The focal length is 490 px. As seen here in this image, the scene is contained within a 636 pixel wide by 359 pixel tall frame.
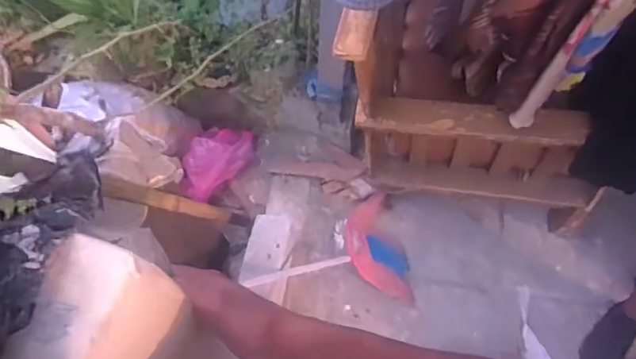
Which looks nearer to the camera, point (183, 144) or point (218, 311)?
point (218, 311)

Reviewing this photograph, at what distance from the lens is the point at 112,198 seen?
0.851 metres

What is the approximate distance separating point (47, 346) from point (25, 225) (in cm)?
6.4

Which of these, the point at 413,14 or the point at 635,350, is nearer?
the point at 635,350

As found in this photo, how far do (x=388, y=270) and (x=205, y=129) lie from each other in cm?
76.6

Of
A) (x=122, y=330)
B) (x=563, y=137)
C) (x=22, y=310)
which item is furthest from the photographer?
(x=563, y=137)

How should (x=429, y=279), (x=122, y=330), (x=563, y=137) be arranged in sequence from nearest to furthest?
(x=122, y=330) < (x=563, y=137) < (x=429, y=279)

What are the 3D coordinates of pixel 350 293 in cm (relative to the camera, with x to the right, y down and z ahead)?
(9.7, 33.7, 144.8)

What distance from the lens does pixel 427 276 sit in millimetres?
1514

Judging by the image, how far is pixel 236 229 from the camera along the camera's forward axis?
1.483 metres

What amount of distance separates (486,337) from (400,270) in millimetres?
304

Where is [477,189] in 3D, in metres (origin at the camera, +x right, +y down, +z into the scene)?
(0.466, 0.029, 1.427)

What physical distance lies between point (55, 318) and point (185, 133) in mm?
1372

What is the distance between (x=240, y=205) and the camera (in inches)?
60.28

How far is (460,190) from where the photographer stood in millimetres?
1449

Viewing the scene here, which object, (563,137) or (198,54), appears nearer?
(563,137)

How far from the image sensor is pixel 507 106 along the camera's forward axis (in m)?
0.962

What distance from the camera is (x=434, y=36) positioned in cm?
123.6

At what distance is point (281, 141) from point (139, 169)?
2.682ft

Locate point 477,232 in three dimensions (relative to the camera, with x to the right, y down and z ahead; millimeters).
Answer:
(485, 160, 1484)

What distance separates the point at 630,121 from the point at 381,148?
60.6cm

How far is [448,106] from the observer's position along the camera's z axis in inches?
44.68

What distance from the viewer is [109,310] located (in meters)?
0.259
